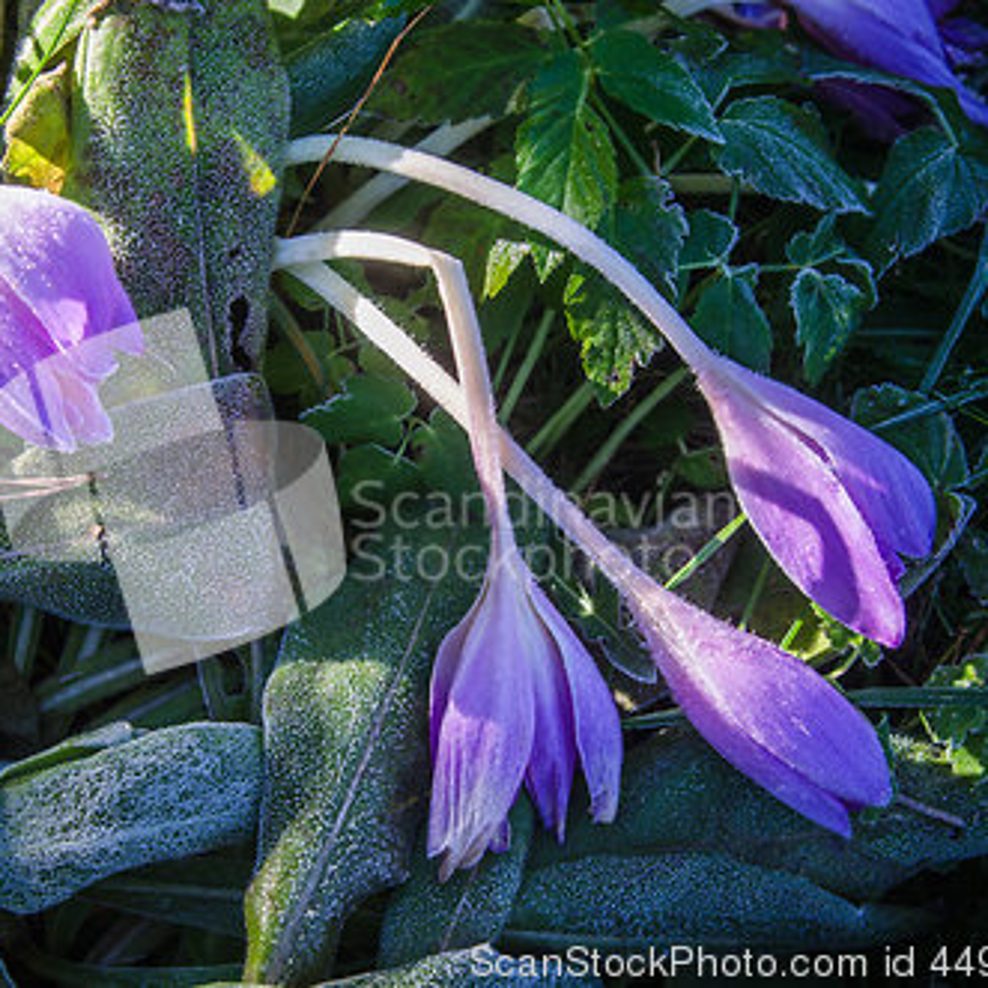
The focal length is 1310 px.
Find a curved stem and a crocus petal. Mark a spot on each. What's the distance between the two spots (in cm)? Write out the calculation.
Curved stem: pixel (517, 213), depth ≈ 23.4 cm
Crocus petal: pixel (482, 732), depth ≈ 22.5 cm
Offset in the image plane ≈ 9.1 cm
Depth offset = 23.4 − 22.5 = 0.9 cm
Total distance = √(offset in the image plane² + depth offset²) = √(9.1² + 0.9²) = 9.1 cm
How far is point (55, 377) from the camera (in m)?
0.21
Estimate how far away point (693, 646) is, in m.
0.23
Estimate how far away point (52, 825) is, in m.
0.24
